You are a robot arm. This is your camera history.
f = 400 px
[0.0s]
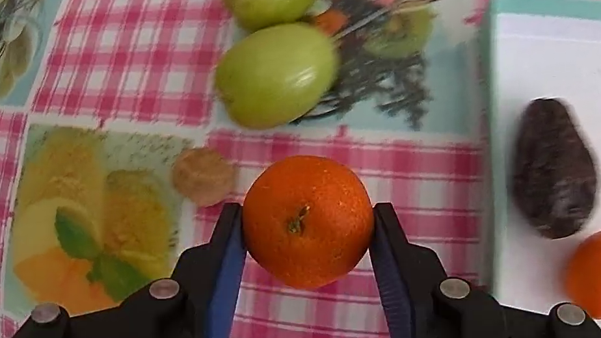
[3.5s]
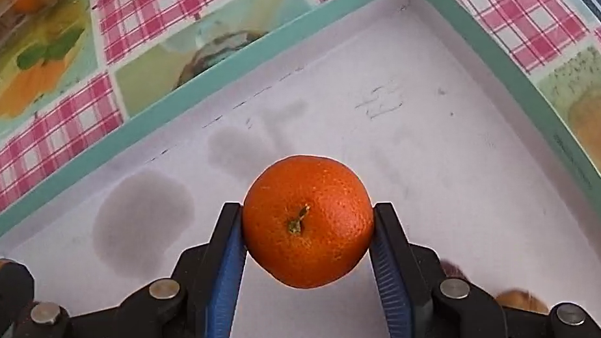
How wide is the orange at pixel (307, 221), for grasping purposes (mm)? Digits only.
36
